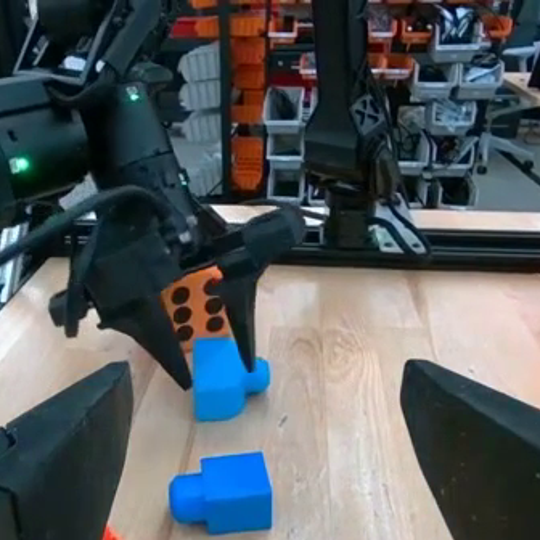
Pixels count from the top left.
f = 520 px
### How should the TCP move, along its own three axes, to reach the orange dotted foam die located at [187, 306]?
30 mm left; 85 mm down; 251 mm forward.

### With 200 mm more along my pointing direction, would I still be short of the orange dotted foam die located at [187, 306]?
Yes.

